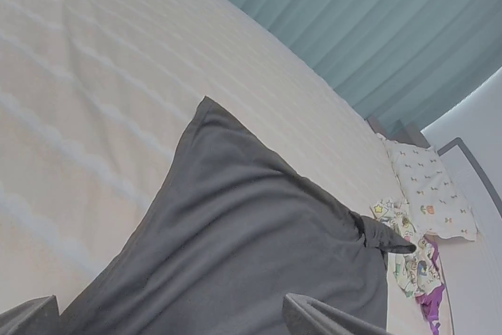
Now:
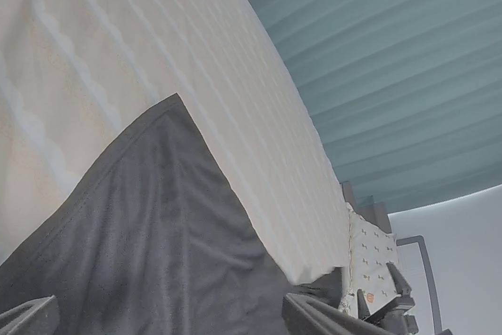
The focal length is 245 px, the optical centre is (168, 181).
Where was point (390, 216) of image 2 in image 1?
[423, 131]
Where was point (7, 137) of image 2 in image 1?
[100, 119]
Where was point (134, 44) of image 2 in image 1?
[148, 50]
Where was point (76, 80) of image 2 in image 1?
[124, 80]
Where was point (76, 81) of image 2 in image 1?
[125, 81]
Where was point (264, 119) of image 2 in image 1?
[266, 77]
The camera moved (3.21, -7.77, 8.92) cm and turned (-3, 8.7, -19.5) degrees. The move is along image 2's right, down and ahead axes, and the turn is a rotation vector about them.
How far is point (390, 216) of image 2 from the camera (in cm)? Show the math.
In image 1: (423, 131)
Lens distortion: too large to triangulate
Depth ≈ 141.5 cm
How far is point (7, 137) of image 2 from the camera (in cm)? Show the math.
In image 1: (100, 119)
Lens distortion: too large to triangulate
Depth ≈ 15.5 cm
